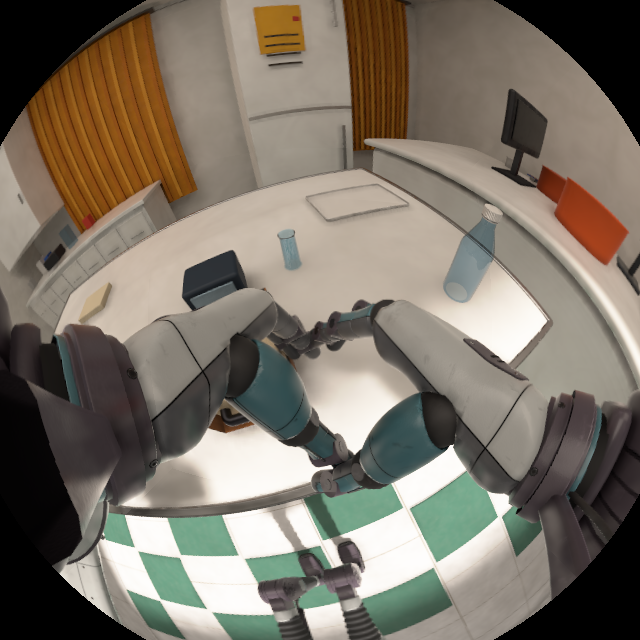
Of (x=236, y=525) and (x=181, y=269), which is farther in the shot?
(x=236, y=525)

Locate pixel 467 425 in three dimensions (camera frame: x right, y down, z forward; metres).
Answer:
(0.060, 0.043, 0.067)

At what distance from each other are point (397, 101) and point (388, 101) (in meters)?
0.135

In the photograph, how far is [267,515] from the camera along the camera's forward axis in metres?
0.771

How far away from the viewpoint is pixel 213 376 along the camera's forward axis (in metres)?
0.073

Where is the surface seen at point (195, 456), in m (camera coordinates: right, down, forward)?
(-0.195, 0.214, 0.259)

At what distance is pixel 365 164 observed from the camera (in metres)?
2.350

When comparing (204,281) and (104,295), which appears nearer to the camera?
(204,281)

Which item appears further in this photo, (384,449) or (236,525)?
(236,525)

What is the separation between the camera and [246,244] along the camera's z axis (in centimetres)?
54.9

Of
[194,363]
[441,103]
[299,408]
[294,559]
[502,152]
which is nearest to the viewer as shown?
[194,363]

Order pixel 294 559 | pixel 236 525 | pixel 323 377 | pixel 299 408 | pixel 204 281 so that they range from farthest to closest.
pixel 236 525 > pixel 294 559 > pixel 204 281 > pixel 323 377 > pixel 299 408

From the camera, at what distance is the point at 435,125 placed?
1.703 meters

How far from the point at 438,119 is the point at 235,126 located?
237.3 cm

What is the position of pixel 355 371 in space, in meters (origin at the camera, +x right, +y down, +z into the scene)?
(0.054, 0.079, 0.327)

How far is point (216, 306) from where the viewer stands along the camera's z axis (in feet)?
0.325

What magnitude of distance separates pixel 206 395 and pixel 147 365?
2.4 cm

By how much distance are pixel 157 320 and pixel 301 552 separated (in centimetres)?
127.1

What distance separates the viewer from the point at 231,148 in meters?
1.673

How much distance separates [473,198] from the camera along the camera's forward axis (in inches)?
29.42

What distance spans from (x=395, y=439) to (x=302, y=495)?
0.232 metres

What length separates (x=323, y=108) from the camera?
1.141 m
